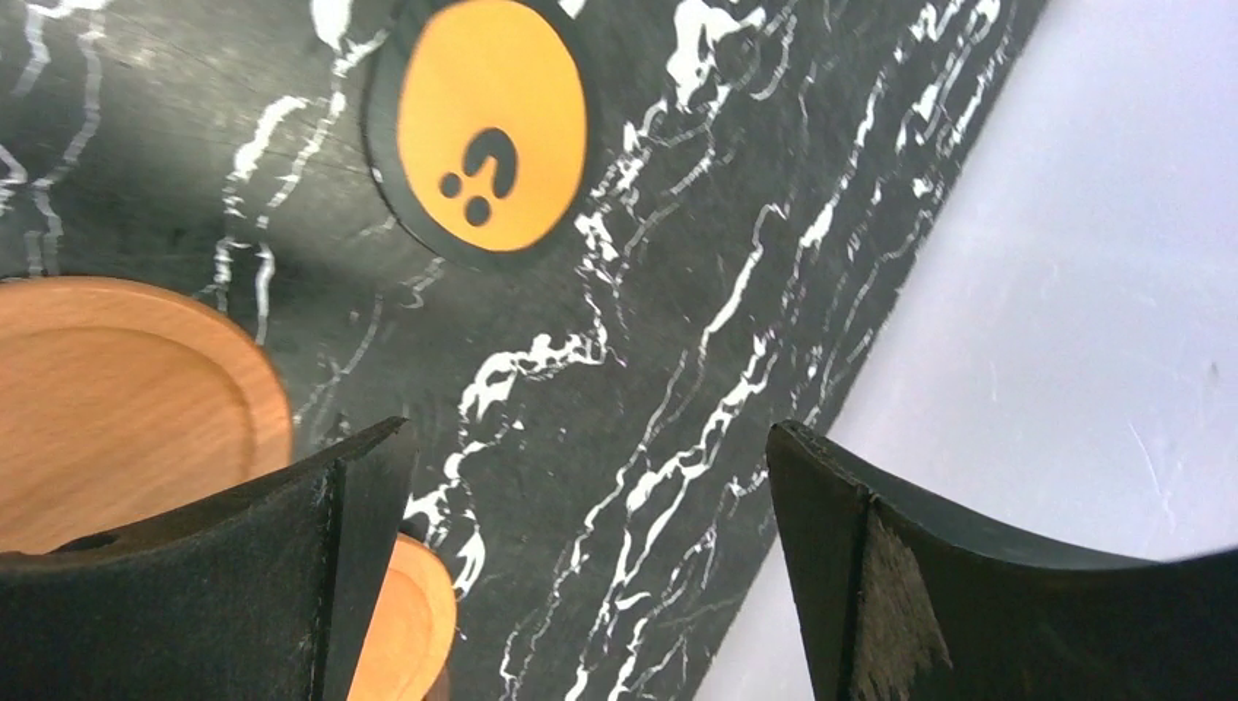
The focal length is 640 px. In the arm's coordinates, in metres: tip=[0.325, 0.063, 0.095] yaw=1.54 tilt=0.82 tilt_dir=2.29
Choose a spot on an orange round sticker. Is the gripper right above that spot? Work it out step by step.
Orange round sticker: at (489, 124)
Going straight down, the gripper lands at: (438, 341)
Error right in the image ≈ 0.022 m
Error up in the image ≈ 0.068 m
Image right, in the arm's axes = (cos(yaw), sin(yaw)) = (cos(1.54), sin(1.54)) = (0.031, 1.000)
Image up, in the arm's axes = (-sin(yaw), cos(yaw)) = (-1.000, 0.031)
Move = error right × image right + error up × image up = 0.022 × (0.031, 1.000) + 0.068 × (-1.000, 0.031) = (-0.067, 0.024) m
Target = tip + move = (0.325, 0.063) + (-0.067, 0.024) = (0.258, 0.087) m
Length of the move = √((-0.067)² + 0.024²) = 0.071 m
Lined up (within 0.02 m)? 0.071 ≥ 0.02, so no
